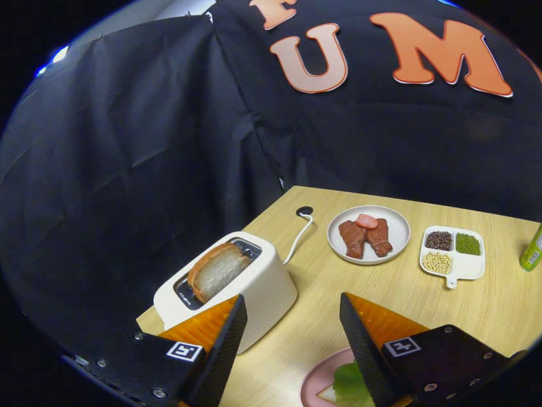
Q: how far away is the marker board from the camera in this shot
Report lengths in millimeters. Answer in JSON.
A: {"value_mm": null}
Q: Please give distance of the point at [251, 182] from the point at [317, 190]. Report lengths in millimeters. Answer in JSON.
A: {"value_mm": 400}
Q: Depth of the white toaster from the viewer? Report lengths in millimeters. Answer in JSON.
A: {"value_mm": 276}
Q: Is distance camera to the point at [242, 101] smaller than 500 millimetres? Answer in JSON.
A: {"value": false}
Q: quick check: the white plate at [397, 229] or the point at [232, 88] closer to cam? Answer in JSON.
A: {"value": "white plate at [397, 229]"}
